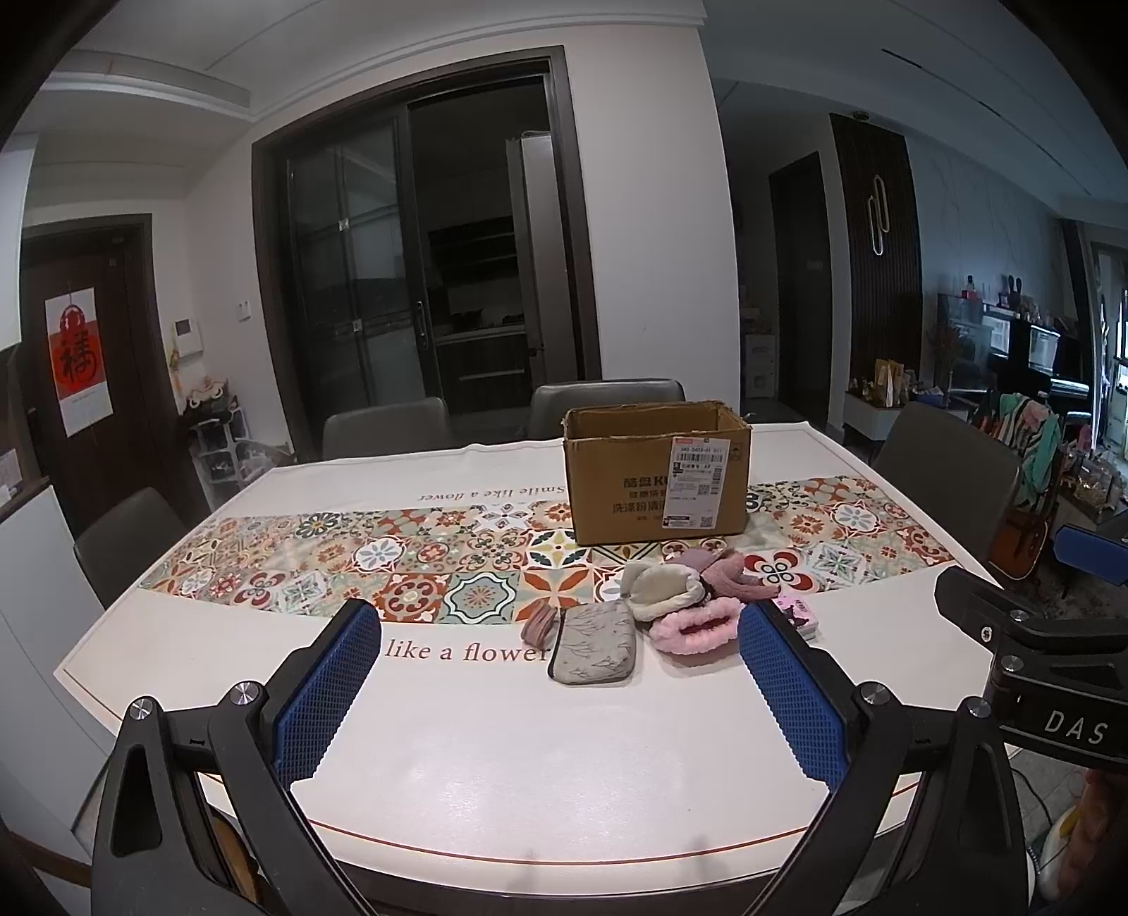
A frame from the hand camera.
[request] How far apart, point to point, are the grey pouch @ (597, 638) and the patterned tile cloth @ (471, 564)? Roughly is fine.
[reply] Around 229 millimetres, point to point.
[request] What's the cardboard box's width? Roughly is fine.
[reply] Something like 230 millimetres.
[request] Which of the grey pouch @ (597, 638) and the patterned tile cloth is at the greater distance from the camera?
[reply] The patterned tile cloth is the more distant one.
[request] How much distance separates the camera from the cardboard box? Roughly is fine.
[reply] Its depth is about 510 millimetres.
